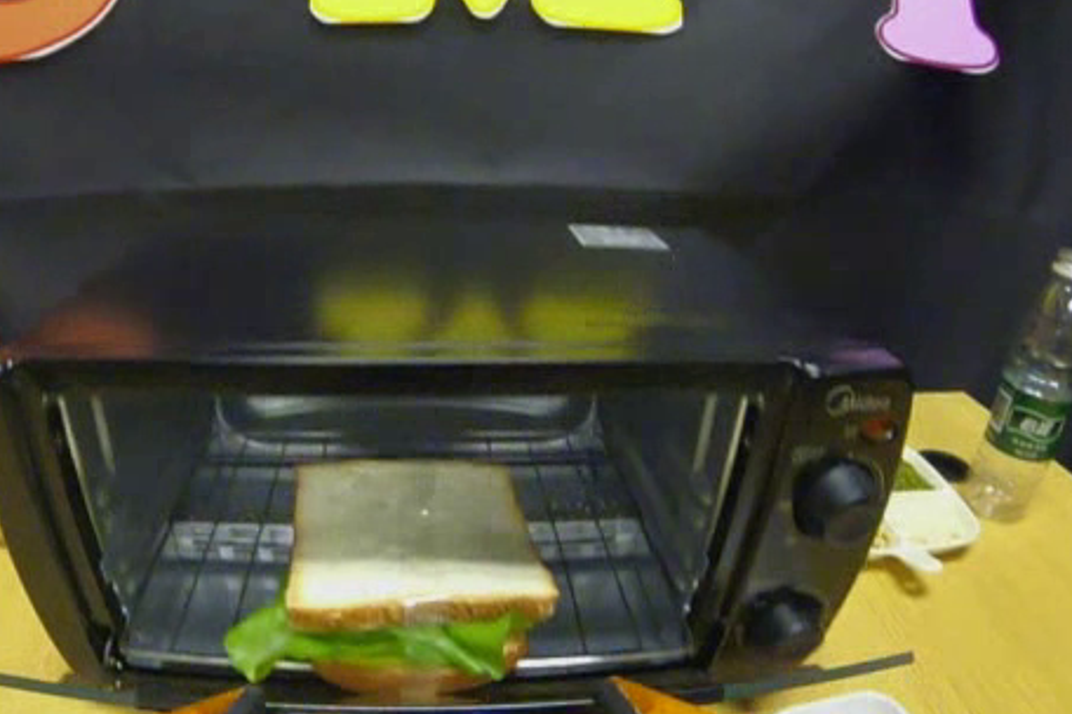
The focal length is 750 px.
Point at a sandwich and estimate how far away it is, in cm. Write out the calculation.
Location: (407, 614)
Opposite edges: (287, 580), (553, 580)
Span in the image = 553 - 287 = 266 px
True span: about 9.8 cm
Depth = focal length * true span / span in the image = 750 * 9.8 / 266 = 27.6 cm
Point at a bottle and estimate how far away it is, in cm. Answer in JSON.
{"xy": [1033, 402], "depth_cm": 37.4}
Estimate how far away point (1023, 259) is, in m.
0.649
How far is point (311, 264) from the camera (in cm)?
33.7
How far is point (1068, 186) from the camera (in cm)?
60.9
